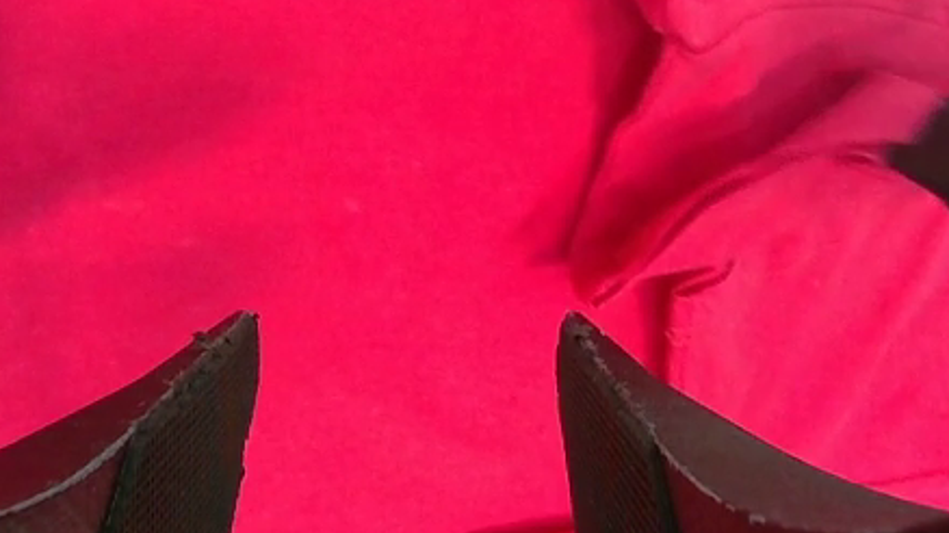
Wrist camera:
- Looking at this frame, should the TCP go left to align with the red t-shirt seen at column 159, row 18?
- yep
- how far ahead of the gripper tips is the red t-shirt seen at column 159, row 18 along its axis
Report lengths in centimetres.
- 8.6 centimetres
